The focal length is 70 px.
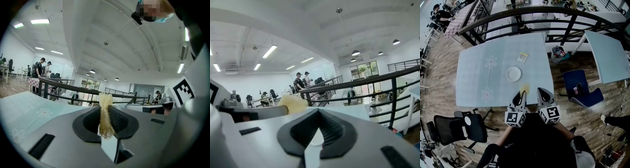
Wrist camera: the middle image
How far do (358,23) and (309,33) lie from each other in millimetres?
2809

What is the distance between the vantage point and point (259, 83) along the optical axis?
4.08 metres

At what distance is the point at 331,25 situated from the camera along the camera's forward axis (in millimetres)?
2324

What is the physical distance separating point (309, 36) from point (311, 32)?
0.909ft

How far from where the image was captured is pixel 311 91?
1117mm

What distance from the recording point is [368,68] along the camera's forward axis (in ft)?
14.83

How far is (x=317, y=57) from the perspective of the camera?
16.759 feet

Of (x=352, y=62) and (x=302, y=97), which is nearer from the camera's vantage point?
(x=302, y=97)

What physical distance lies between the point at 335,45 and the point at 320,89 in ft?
14.21

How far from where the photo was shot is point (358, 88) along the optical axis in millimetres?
5261

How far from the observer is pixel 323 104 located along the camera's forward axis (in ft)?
6.91

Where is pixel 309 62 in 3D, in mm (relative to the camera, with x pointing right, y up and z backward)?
(-509, 1863, -5525)

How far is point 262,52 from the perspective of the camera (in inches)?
116.20

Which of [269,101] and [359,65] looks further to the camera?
[359,65]

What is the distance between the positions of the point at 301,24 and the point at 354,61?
539.5 centimetres

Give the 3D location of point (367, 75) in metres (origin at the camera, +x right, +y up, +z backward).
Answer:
(4.500, 0.654, -4.624)

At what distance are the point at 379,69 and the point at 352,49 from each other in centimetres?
296.1

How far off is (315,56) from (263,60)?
3.83 m

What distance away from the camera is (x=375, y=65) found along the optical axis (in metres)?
4.23

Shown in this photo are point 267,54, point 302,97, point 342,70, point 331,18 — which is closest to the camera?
point 302,97

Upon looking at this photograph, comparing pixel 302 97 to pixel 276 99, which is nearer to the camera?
pixel 302 97

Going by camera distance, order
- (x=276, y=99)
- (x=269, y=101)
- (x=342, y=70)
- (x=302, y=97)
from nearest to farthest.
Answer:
1. (x=302, y=97)
2. (x=269, y=101)
3. (x=276, y=99)
4. (x=342, y=70)

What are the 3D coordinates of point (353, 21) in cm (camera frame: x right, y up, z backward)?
(182.1, 296.6, -199.8)
